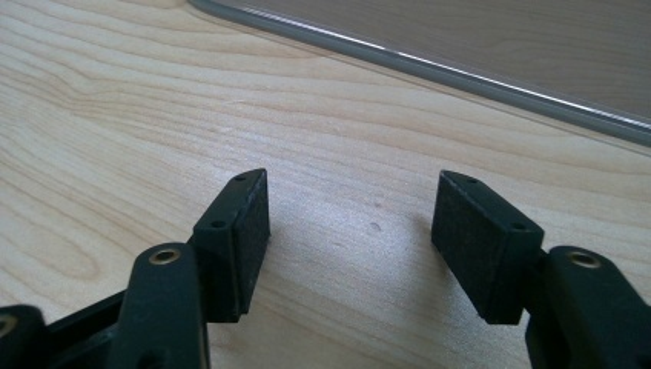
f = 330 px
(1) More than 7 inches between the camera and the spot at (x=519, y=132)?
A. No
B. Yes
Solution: A
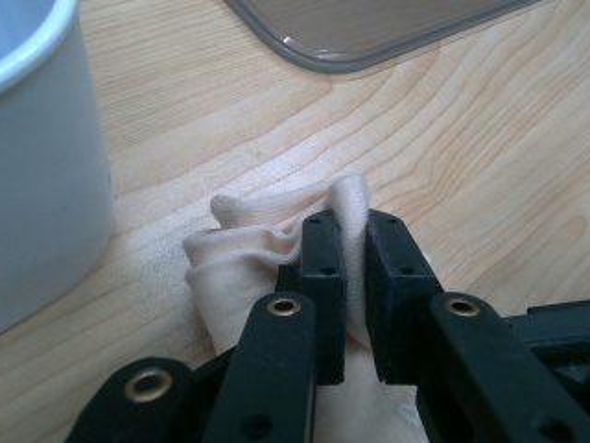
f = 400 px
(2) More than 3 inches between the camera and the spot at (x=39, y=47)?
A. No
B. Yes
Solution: A
